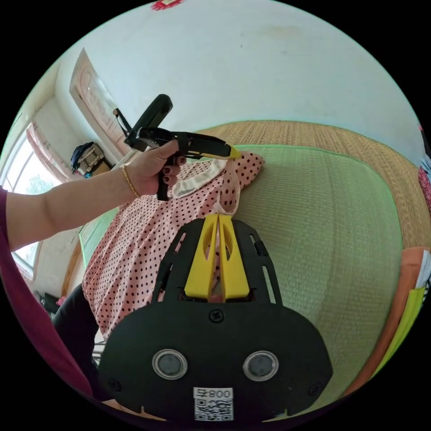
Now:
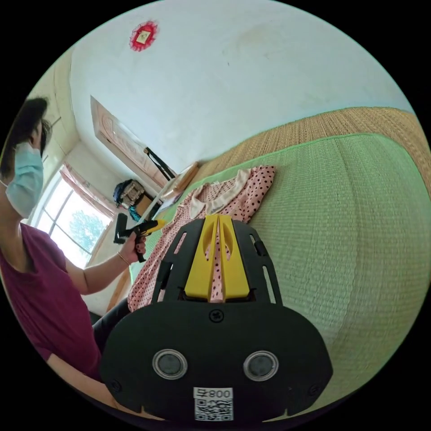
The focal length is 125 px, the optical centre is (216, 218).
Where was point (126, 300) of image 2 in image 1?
[81, 287]
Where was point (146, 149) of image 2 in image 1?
[116, 110]
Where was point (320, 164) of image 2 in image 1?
[305, 172]
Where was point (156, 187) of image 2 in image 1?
[117, 154]
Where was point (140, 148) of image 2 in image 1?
[110, 109]
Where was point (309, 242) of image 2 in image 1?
[287, 248]
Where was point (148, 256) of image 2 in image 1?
[101, 235]
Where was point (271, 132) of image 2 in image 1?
[258, 124]
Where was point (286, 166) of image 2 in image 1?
[270, 163]
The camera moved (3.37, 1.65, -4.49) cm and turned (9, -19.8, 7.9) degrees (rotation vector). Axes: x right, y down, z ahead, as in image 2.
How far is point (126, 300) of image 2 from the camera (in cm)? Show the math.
Same point in image 1: (81, 287)
Lens distortion: too large to triangulate
Depth: about 45.8 cm
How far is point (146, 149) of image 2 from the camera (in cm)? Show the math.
Same point in image 1: (116, 110)
Lens distortion: too large to triangulate
Depth: about 136.1 cm
